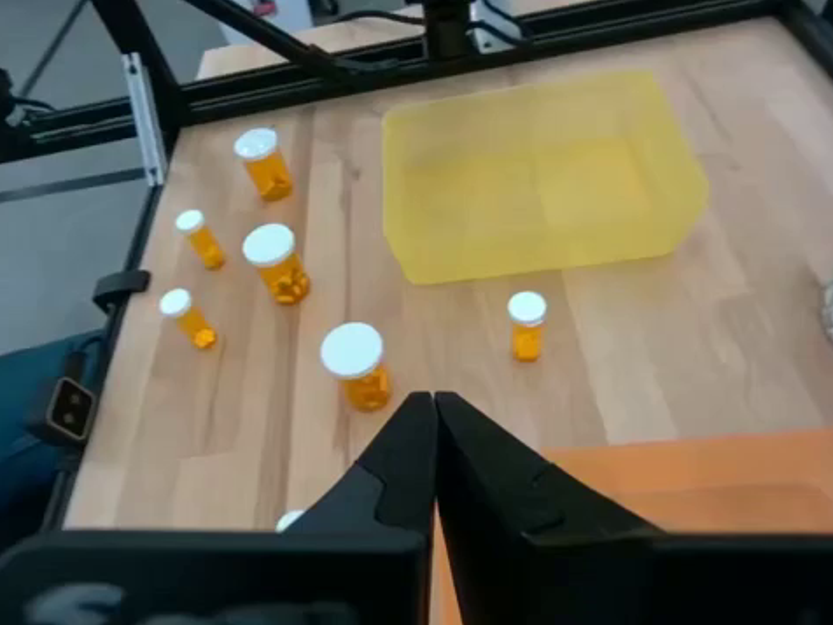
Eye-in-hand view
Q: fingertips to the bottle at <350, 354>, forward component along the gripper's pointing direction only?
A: Close to 27.5 cm.
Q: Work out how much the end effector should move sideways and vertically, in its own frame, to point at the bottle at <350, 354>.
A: Move the gripper 2.9 cm to the left and 11.3 cm down.
